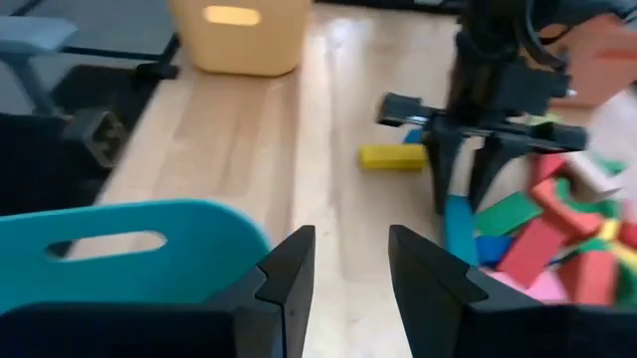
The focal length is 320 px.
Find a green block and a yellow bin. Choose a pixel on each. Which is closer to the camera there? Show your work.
Green block: at (516, 209), depth ≈ 31.7 cm
Yellow bin: at (242, 35), depth ≈ 39.1 cm
Comparison: 31.7 < 39.1
Answer: green block
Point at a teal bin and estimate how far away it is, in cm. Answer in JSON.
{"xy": [215, 247], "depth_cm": 18.9}
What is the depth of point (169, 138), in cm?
36.2
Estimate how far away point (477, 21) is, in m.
0.277
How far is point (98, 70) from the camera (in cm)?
43.1
